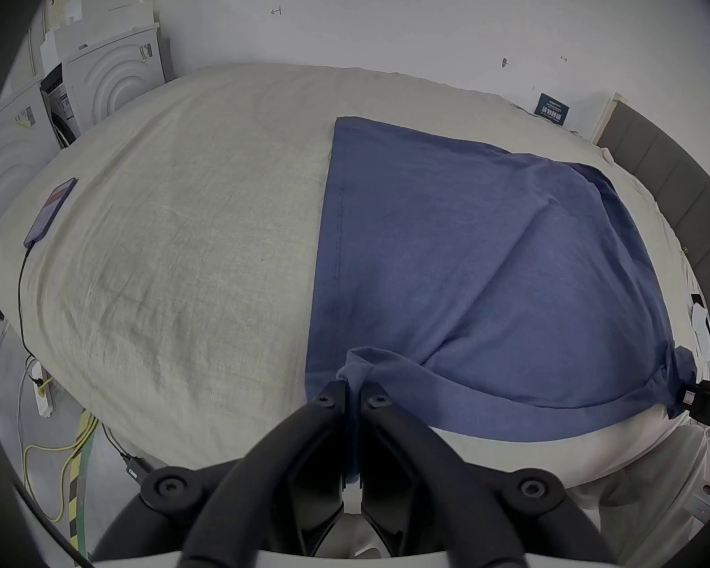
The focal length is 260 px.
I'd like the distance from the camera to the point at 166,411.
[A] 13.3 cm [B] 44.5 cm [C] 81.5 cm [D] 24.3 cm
[A] 13.3 cm
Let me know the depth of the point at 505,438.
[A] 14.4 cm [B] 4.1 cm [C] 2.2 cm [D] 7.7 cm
[A] 14.4 cm
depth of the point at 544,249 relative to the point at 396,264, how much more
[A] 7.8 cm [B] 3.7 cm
[B] 3.7 cm
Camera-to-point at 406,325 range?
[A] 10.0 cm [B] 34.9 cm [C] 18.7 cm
[C] 18.7 cm
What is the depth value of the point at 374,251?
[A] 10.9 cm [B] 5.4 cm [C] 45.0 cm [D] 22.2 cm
[D] 22.2 cm
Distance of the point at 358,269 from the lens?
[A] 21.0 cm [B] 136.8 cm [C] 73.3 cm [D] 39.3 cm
[A] 21.0 cm
